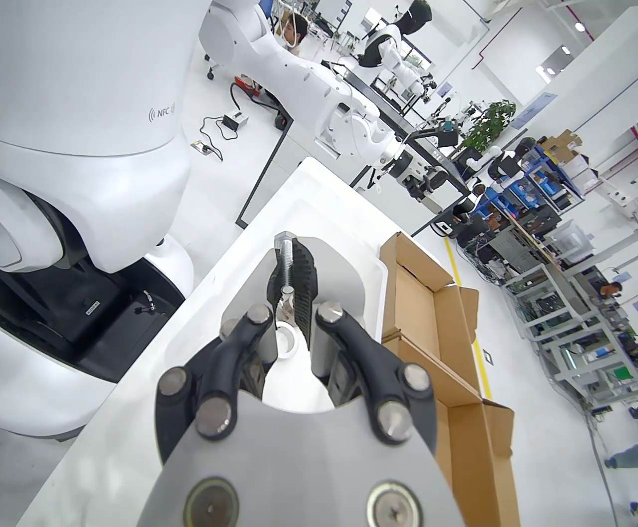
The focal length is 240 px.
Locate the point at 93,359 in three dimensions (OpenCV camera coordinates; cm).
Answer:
(-45.6, 22.4, 49.4)

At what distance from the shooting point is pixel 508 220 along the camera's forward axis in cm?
346.9

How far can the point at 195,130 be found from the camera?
175.0cm

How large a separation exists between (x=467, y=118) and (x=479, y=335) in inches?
175.41

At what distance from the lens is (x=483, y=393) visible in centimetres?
179.9

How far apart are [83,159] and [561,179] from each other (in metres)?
5.751

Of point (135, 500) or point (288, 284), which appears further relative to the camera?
point (135, 500)

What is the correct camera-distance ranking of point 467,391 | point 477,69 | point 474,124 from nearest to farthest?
1. point 467,391
2. point 474,124
3. point 477,69

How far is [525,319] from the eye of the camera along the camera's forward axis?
10.693ft

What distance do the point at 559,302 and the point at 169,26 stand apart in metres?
4.955

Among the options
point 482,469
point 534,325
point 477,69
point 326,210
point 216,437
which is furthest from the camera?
point 477,69

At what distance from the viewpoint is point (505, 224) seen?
3.486 metres

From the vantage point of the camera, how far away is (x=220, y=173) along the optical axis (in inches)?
63.26

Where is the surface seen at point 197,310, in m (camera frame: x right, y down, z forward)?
(-0.135, 0.068, 0.292)

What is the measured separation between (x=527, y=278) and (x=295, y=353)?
4.807 m

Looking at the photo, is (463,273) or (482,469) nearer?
(482,469)

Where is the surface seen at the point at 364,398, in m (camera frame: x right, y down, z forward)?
(0.015, 0.039, 0.064)

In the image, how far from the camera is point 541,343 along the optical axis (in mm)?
3087

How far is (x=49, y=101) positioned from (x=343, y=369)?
27.0cm

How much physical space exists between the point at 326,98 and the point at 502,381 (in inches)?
108.95

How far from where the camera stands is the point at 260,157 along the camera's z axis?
2008 millimetres

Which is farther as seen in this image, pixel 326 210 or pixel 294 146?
pixel 294 146

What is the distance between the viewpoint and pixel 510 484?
436 mm
